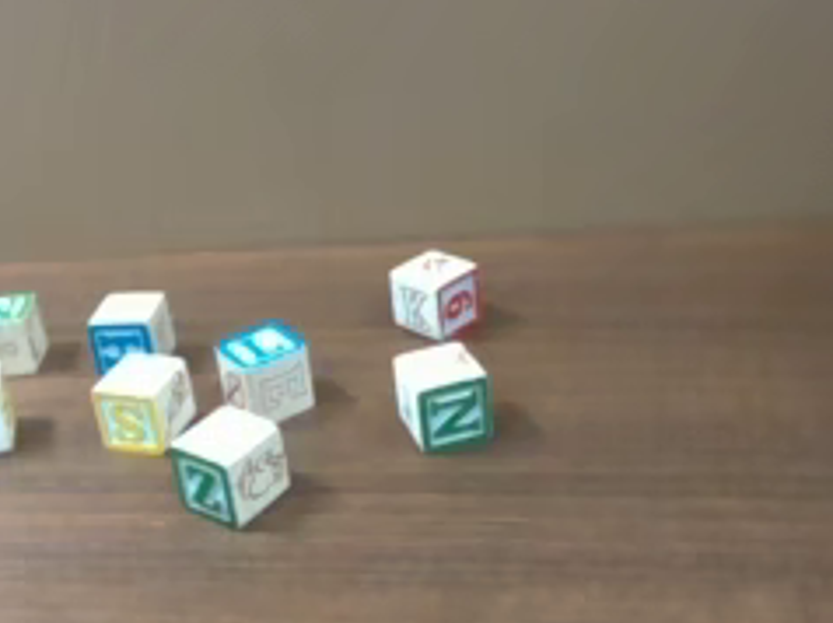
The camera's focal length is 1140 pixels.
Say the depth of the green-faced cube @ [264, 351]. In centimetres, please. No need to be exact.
The camera is 48 cm from the green-faced cube @ [264, 351].
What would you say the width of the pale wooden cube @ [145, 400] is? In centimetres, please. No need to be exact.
4 cm, roughly.
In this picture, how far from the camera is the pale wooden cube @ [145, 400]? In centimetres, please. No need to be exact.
Close to 46 cm.
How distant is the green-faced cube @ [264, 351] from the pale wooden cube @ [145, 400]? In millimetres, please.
53 mm or so.
